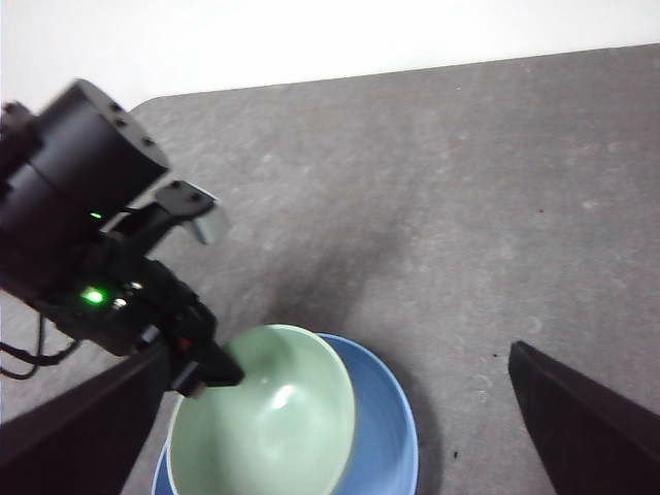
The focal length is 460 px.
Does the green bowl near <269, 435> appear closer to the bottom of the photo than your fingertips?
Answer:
Yes.
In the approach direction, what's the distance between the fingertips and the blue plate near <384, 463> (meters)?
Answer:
0.145 meters.
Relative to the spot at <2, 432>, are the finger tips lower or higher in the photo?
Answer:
Higher.
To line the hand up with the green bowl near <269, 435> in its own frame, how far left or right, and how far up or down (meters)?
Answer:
Left: 0.051 meters and down: 0.182 meters.
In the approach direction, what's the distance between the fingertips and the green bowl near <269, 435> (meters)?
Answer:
0.165 meters.
